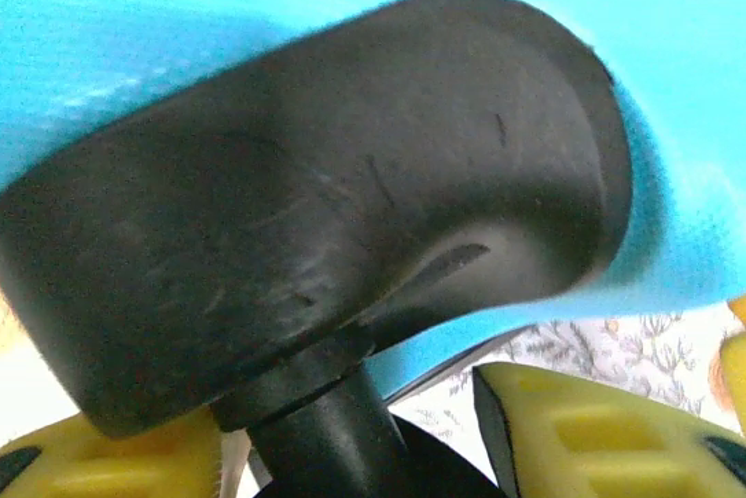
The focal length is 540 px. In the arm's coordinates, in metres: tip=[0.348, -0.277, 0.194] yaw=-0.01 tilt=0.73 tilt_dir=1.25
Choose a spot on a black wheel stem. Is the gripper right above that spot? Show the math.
Black wheel stem: at (322, 438)
Spot straight below the gripper: (370, 380)
Error right in the image: about -0.014 m
Error up in the image: about -0.002 m
Image right, in the arm's axes = (cos(yaw), sin(yaw)) = (cos(-0.01), sin(-0.01)) = (1.000, -0.010)
Image up, in the arm's axes = (-sin(yaw), cos(yaw)) = (0.010, 1.000)
Move = error right * image right + error up * image up = -0.014 * (1.000, -0.010) + (-0.002) * (0.010, 1.000) = (-0.014, -0.002) m
New position = tip + move = (0.348, -0.277) + (-0.014, -0.002) = (0.334, -0.279) m
Length of the move = sqrt((-0.014)^2 + (-0.002)^2) = 0.014 m
Lined up (within 0.02 m)? 0.014 < 0.02, so yes
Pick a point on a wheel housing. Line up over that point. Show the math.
Wheel housing: at (301, 224)
Spot straight below the gripper: (370, 380)
Error right in the image: about -0.019 m
Error up in the image: about 0.020 m
Image right, in the arm's axes = (cos(yaw), sin(yaw)) = (cos(-0.01), sin(-0.01)) = (1.000, -0.010)
Image up, in the arm's axes = (-sin(yaw), cos(yaw)) = (0.010, 1.000)
Move = error right * image right + error up * image up = -0.019 * (1.000, -0.010) + 0.020 * (0.010, 1.000) = (-0.019, 0.020) m
New position = tip + move = (0.348, -0.277) + (-0.019, 0.020) = (0.329, -0.257) m
Length of the move = sqrt((-0.019)^2 + 0.020^2) = 0.028 m
Lined up before moving (within 0.02 m)? 0.028 >= 0.02, so no
